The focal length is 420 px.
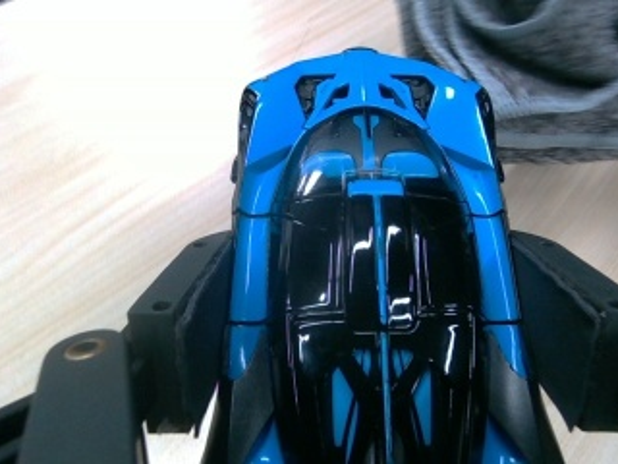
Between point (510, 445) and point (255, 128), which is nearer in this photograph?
point (510, 445)

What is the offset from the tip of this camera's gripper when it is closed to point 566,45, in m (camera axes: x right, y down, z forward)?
(0.083, -0.078, 0.040)

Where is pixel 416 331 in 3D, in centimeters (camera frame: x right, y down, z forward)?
(1.9, 1.8, 7.4)

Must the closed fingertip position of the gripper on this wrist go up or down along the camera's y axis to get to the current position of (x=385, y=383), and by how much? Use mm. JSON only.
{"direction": "down", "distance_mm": 18}

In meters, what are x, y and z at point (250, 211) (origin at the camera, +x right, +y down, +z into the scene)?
(-0.012, -0.004, 0.091)

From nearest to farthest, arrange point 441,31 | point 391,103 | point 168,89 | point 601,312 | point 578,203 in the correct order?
point 601,312
point 391,103
point 441,31
point 578,203
point 168,89

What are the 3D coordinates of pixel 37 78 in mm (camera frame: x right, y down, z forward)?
(-183, -104, 290)

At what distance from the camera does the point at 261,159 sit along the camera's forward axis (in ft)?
0.31

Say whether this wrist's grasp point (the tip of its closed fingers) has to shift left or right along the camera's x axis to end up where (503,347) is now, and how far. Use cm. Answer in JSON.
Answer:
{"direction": "right", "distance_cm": 2.2}

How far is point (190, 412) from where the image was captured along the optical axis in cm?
7.0

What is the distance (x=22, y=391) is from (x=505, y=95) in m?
0.23

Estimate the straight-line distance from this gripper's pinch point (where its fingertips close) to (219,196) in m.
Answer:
0.14

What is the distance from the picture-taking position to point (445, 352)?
7.3 cm

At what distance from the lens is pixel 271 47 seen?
0.30 meters

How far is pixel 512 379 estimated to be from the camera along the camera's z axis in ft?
0.25

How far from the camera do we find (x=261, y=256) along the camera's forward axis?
0.09 metres

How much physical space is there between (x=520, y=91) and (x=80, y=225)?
0.727ft

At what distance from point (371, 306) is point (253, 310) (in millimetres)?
24

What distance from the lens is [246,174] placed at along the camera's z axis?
94mm

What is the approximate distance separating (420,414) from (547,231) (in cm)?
18.7

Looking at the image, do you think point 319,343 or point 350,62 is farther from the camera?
point 350,62

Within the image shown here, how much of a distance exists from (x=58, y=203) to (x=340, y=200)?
0.21 m

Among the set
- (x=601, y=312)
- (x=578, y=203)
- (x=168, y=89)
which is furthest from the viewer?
(x=168, y=89)

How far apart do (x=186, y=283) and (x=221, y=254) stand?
13 millimetres

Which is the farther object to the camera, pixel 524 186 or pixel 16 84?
pixel 16 84

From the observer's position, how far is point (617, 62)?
151 mm

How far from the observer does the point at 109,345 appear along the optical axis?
65mm
